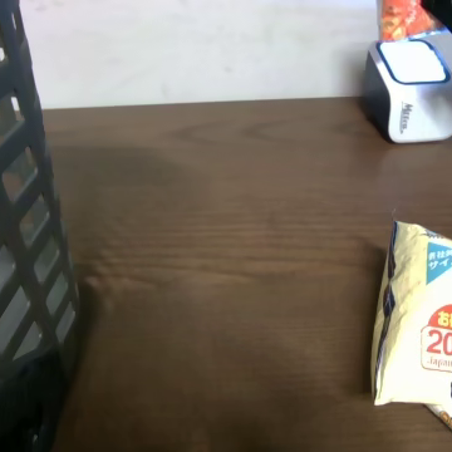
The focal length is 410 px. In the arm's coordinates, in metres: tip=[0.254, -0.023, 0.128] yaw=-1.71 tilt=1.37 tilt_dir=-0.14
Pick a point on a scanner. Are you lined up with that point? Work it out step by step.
Scanner: pixel (414, 91)
Where the gripper would land if lowered vertically: below the image
Offset right in the image ≈ 0.171 m
Offset up in the image ≈ 0.383 m
Image right, in the arm's axes = (cos(yaw), sin(yaw)) = (cos(-1.71), sin(-1.71)) = (-0.139, -0.990)
Image up, in the arm's axes = (-sin(yaw), cos(yaw)) = (0.990, -0.139)
Move = offset right × image right + offset up × image up = 0.171 × (-0.139, -0.990) + 0.383 × (0.990, -0.139) = (0.355, -0.223) m
Target = tip + move = (0.254, -0.023) + (0.355, -0.223) = (0.609, -0.246) m
Length of the move = √(0.355² + (-0.223)²) = 0.419 m
Lined up (within 0.02 m)? 0.419 ≥ 0.02, so no
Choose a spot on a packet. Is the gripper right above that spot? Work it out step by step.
Packet: pixel (402, 19)
Where the gripper would land if lowered vertically: below the image
Offset right in the image ≈ 0.143 m
Offset up in the image ≈ 0.390 m
Image right, in the arm's axes = (cos(yaw), sin(yaw)) = (cos(-1.71), sin(-1.71)) = (-0.139, -0.990)
Image up, in the arm's axes = (-sin(yaw), cos(yaw)) = (0.990, -0.139)
Move = offset right × image right + offset up × image up = 0.143 × (-0.139, -0.990) + 0.390 × (0.990, -0.139) = (0.366, -0.196) m
Target = tip + move = (0.254, -0.023) + (0.366, -0.196) = (0.620, -0.219) m
Length of the move = √(0.366² + (-0.196)²) = 0.415 m
Lined up (within 0.02 m)? 0.415 ≥ 0.02, so no
